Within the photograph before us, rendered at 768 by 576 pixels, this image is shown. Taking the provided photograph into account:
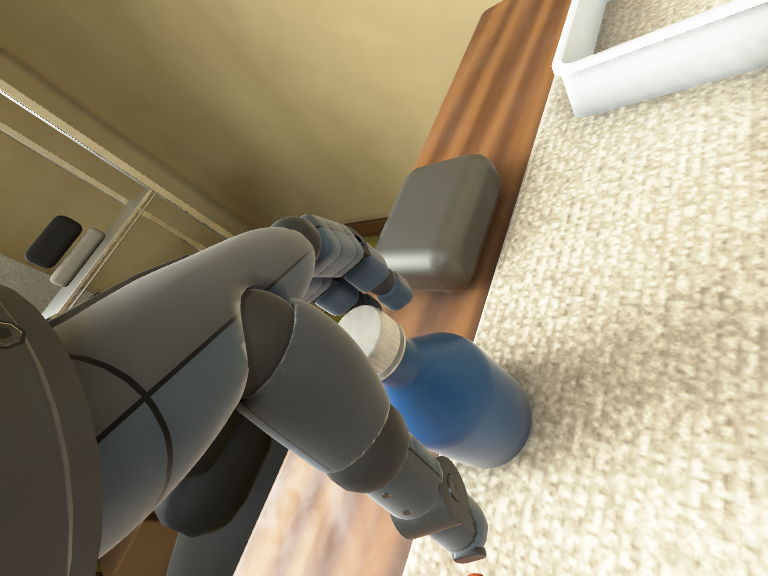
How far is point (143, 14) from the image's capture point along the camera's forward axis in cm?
108.2

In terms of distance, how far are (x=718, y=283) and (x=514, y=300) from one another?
0.327ft

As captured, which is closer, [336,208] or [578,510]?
[578,510]

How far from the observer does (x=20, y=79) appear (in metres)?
1.596

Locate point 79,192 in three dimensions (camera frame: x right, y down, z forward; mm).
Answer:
(-1498, -470, 1750)

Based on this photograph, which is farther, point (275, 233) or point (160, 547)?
point (160, 547)

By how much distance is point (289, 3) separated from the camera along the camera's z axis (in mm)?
878

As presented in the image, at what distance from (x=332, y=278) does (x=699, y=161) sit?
0.736ft

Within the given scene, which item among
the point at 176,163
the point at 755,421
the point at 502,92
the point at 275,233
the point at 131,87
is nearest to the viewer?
the point at 275,233

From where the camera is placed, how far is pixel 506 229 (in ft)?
0.953

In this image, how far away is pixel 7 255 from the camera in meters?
1.583

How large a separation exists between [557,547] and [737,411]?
0.313 feet

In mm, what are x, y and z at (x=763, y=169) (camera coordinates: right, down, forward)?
(198, -62, 185)

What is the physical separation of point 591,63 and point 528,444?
9.82 inches

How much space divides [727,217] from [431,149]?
0.977 ft

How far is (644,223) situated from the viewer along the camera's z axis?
8.24 inches

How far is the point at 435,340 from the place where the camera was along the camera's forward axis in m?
0.166

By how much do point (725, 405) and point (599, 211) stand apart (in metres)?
0.128

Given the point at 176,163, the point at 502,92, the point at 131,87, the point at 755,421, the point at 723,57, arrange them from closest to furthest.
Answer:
1. the point at 755,421
2. the point at 723,57
3. the point at 502,92
4. the point at 131,87
5. the point at 176,163

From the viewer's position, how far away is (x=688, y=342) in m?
0.168

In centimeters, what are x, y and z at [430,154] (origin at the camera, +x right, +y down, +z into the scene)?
(5.5, -15.8, 42.0)

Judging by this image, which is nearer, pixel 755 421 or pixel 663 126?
pixel 755 421

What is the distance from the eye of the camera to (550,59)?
1.210ft
